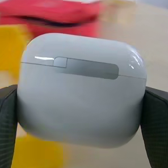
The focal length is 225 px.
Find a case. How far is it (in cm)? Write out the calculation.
Position in the image: (80, 89)
Endpoints: (19, 82), (142, 98)
Size in the image = sqrt((142 - 19)**2 + (98 - 82)**2) = 124 px
Real size ~ 4.9 cm
Distance from the camera = focal length * real size / size in the image = 225 * 4.9 / 124 = 8.9 cm
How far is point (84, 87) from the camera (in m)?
0.086
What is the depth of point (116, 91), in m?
0.086
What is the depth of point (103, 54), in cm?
8.6
